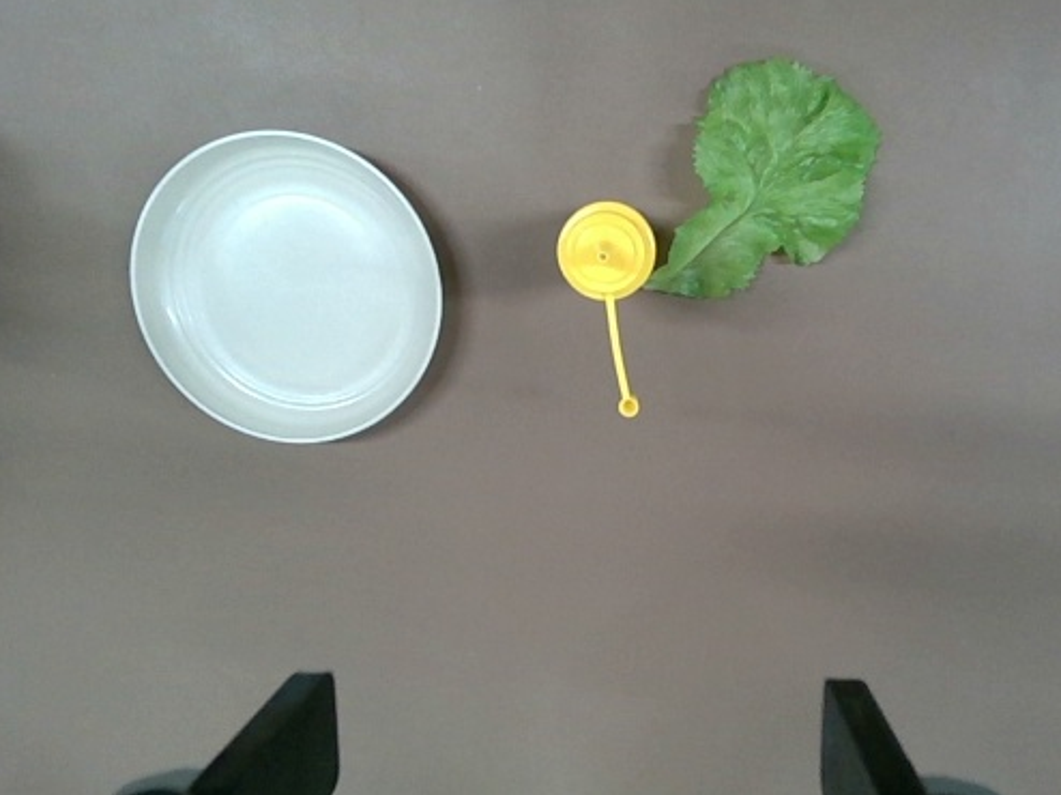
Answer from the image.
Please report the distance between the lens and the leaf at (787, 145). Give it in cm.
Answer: 51.4 cm.
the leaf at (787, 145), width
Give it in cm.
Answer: 10.5 cm.
